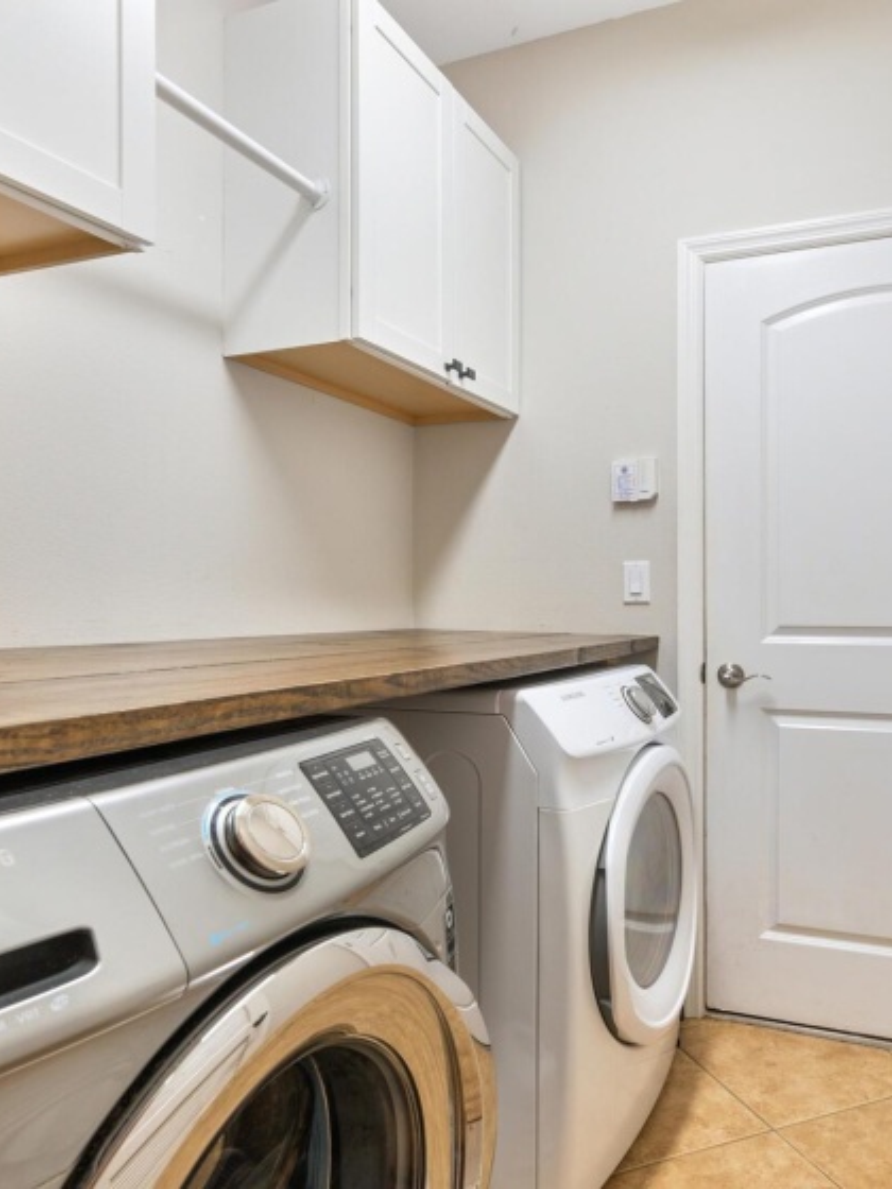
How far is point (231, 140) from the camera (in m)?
1.573
